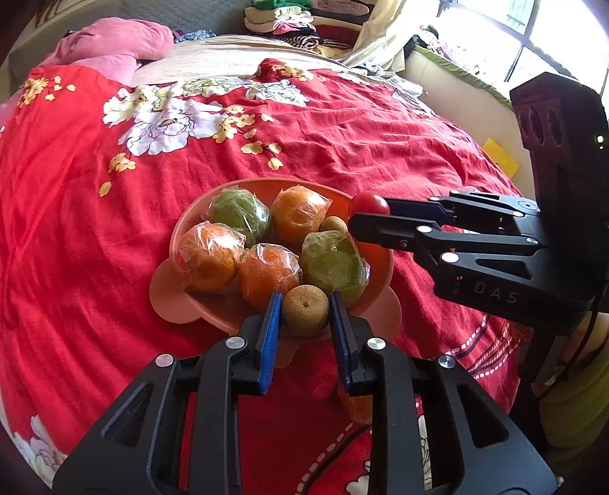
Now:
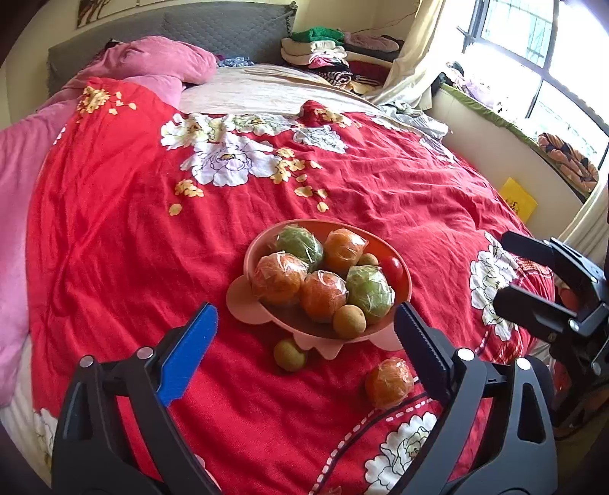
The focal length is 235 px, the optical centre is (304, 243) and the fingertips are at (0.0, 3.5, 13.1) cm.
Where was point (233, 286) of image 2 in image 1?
[157, 273]
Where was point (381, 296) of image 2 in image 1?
[350, 273]
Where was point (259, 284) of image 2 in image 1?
[181, 269]
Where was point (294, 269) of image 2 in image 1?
[222, 245]
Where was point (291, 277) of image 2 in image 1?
[219, 255]
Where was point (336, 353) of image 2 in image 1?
[291, 358]
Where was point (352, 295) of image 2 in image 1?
[308, 273]
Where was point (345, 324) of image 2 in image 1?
[297, 315]
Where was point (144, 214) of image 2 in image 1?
[76, 201]
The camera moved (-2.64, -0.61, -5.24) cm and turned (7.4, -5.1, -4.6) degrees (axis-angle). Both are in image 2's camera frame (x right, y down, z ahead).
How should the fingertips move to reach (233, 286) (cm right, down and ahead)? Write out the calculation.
Same point in image 1: (157, 273)
Lens distortion: too large to triangulate
Estimated depth ≈ 18.7 cm
Right of the camera ≈ -5.9 cm
Down from the camera ≈ 3.6 cm
Offset = (right, down, depth) - fingertips = (-5.9, 3.6, 18.7) - (0.0, 3.5, 13.1) = (-5.9, 0.1, 5.6) cm
Would the fingertips close on that exact spot? no
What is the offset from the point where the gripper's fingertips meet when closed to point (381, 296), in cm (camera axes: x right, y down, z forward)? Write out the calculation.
Same point in image 1: (350, 273)
Lens distortion: too large to triangulate
Estimated depth ≈ 17.9 cm
Right of the camera ≈ 6.3 cm
Down from the camera ≈ 4.3 cm
Offset = (right, down, depth) - fingertips = (6.3, 4.3, 17.9) - (0.0, 3.5, 13.1) = (6.3, 0.8, 4.8) cm
Would the fingertips close on that exact spot? no
